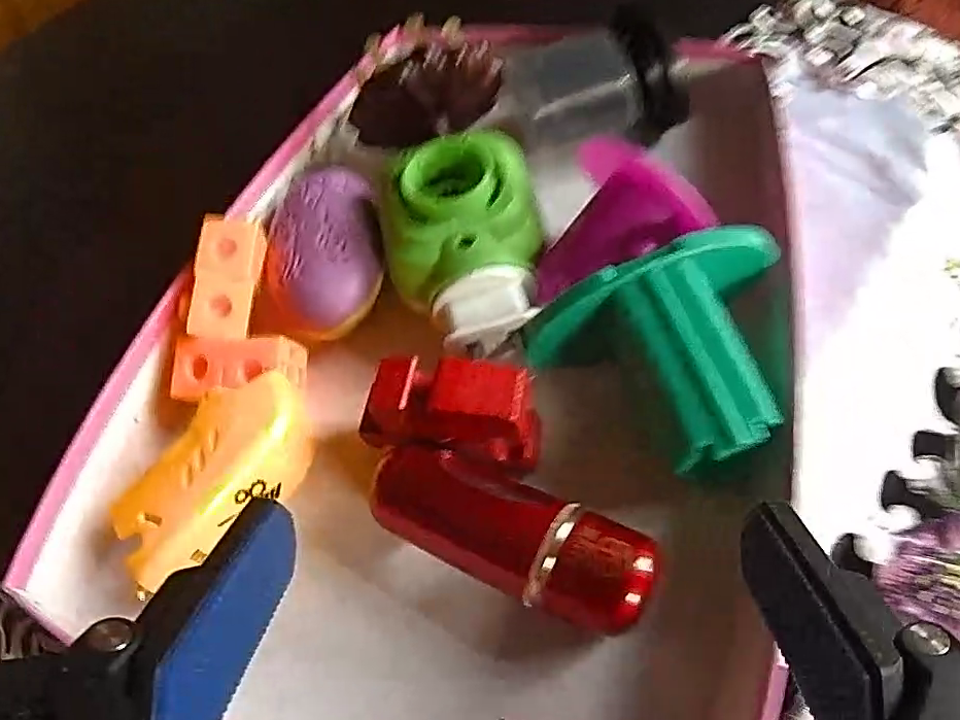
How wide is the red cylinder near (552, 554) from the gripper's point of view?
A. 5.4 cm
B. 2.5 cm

B

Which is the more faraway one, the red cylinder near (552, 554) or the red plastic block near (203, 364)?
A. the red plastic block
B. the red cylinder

A

